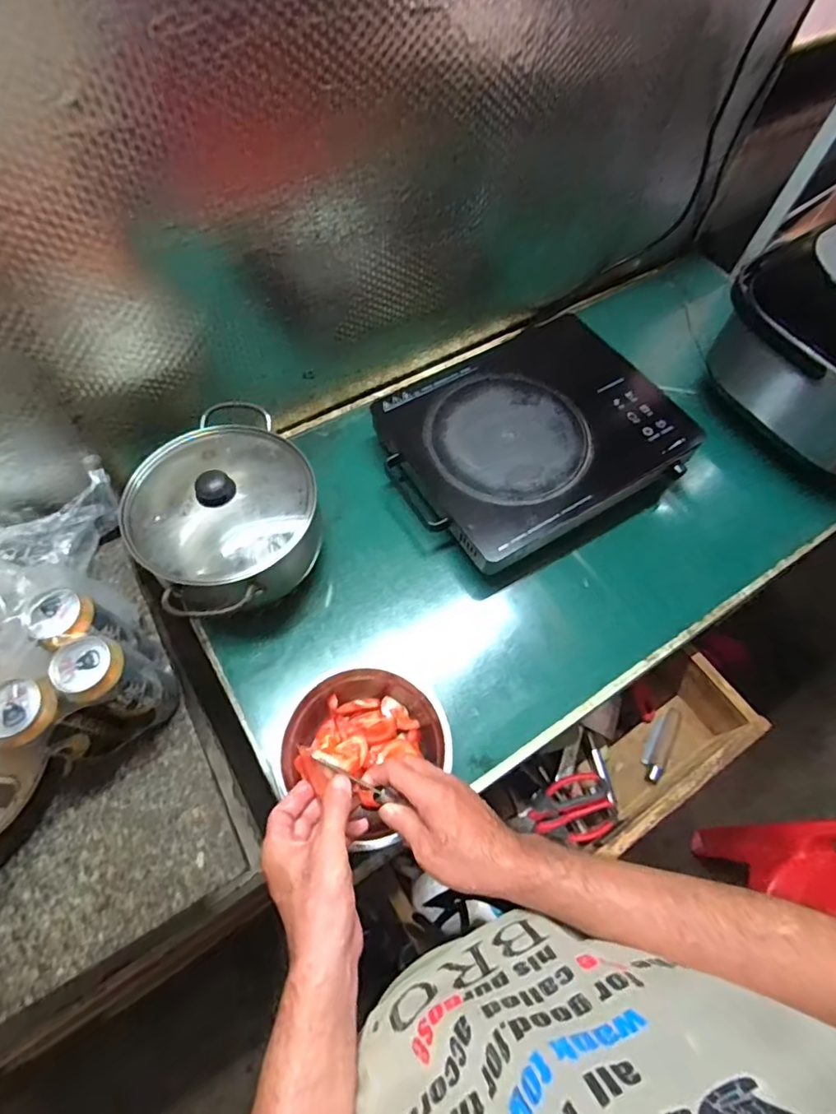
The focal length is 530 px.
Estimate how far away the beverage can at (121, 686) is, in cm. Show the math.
Edges: (49, 662), (178, 698)
Physical size ≈ 14.5 cm
Size in pixels = sqrt((178 - 49)^2 + (698 - 662)^2) = 134 px
Distance = focal length * physical size / size in pixels = 530 * 14.5 / 134 = 57.4 cm
